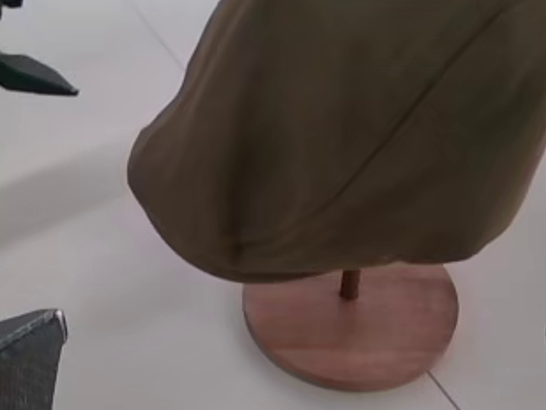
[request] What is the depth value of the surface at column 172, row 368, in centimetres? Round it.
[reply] Its depth is about 41 cm.
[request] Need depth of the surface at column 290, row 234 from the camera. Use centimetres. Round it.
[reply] About 28 cm from the camera.
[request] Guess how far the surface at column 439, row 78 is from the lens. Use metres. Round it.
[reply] I'd say 0.24 m.
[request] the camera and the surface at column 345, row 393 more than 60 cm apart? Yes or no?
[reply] No
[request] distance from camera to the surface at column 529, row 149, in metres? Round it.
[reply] Roughly 0.25 m from the viewpoint.
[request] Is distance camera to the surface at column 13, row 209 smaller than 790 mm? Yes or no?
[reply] Yes
